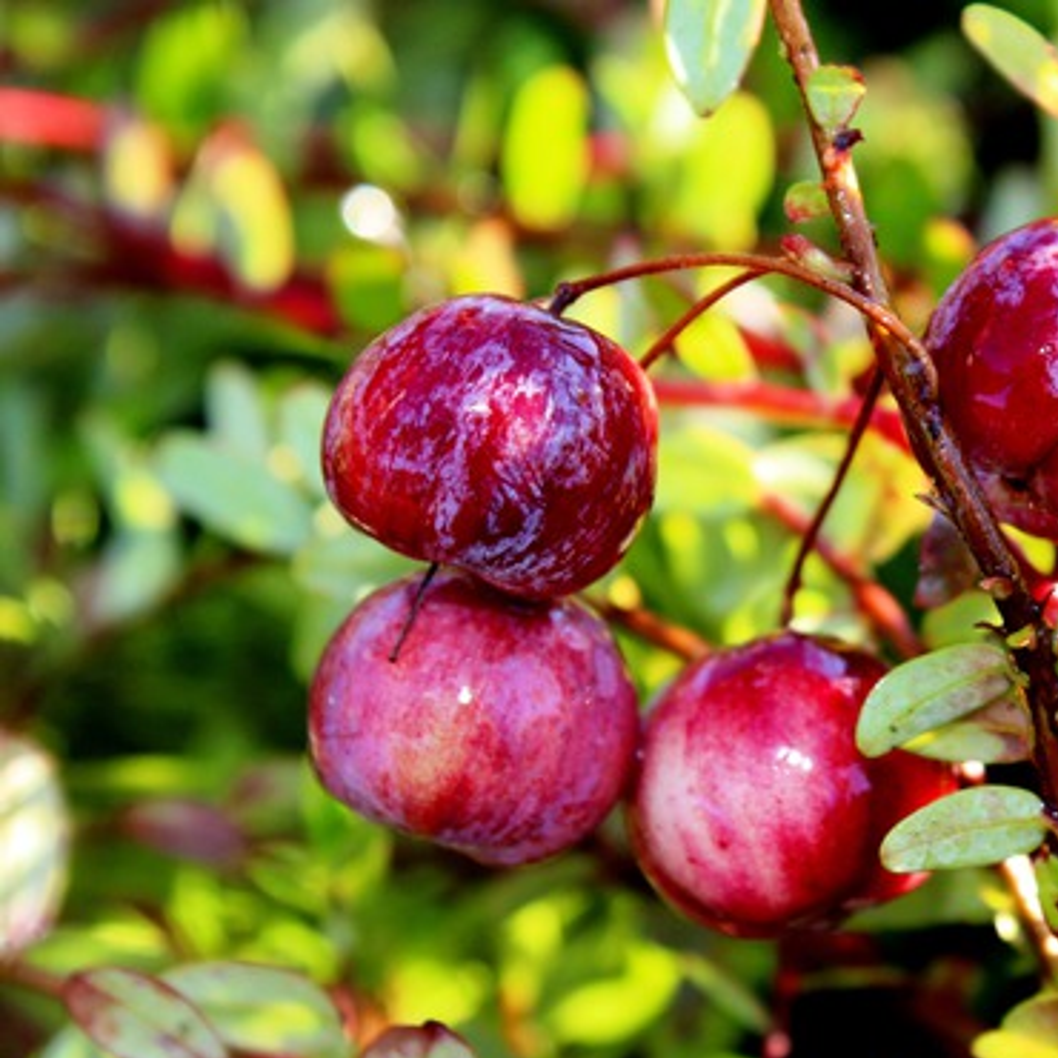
The red-tinged leaf near (144, 1025) — depth (centimetres)? A rough figure will do. Answer in a sentence.
Answer: The camera is separated from the red-tinged leaf near (144, 1025) by 16 centimetres.
